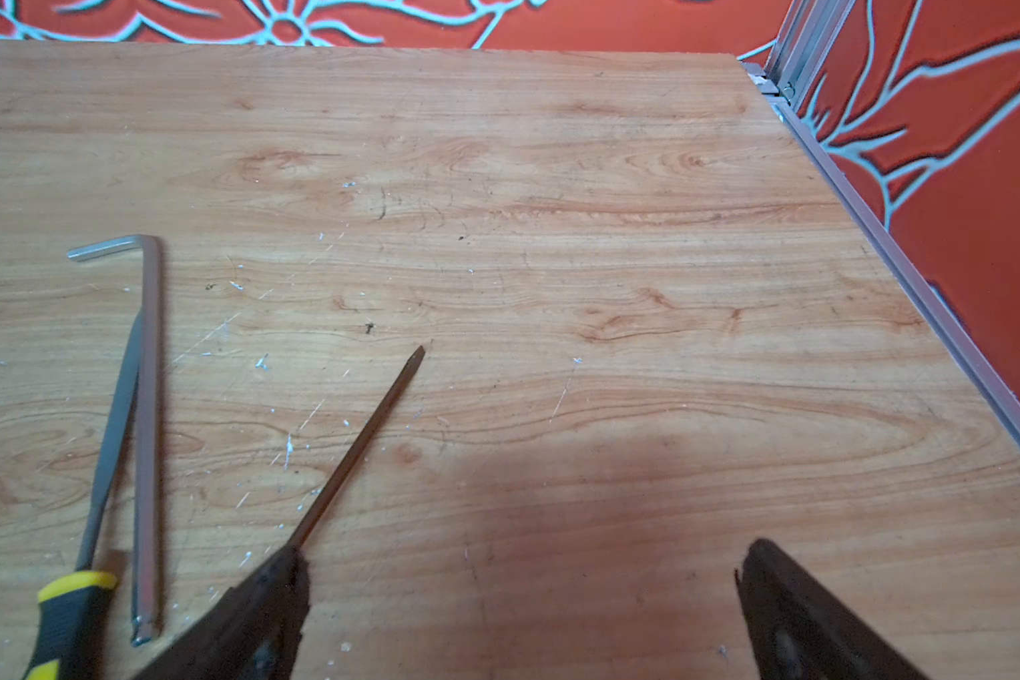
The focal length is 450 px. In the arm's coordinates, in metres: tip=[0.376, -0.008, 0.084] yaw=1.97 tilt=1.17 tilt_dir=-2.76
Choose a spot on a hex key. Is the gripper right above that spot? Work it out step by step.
Hex key: at (147, 556)
Where the gripper would land: (517, 619)
Error right in the image ≈ -0.124 m
Error up in the image ≈ 0.017 m
Image right, in the arm's axes = (cos(yaw), sin(yaw)) = (cos(1.97), sin(1.97)) = (-0.389, 0.921)
Image up, in the arm's axes = (-sin(yaw), cos(yaw)) = (-0.921, -0.389)
Move = error right · image right + error up · image up = -0.124 · (-0.389, 0.921) + 0.017 · (-0.921, -0.389) = (0.033, -0.121) m
Target = tip + move = (0.376, -0.008) + (0.033, -0.121) = (0.409, -0.129) m
Length of the move = √(0.033² + (-0.121)²) = 0.125 m
Lined up (within 0.02 m)? 0.125 ≥ 0.02, so no
